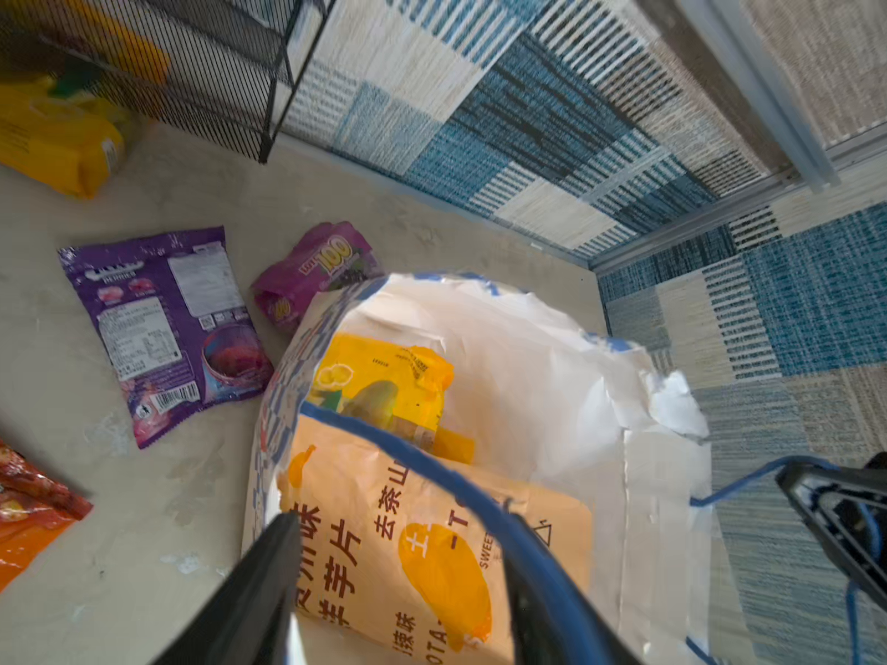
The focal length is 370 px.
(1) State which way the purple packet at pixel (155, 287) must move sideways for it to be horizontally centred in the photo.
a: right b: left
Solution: a
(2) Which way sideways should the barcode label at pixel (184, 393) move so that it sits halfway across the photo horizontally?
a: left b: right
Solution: b
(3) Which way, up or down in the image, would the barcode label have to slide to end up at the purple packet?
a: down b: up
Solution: b
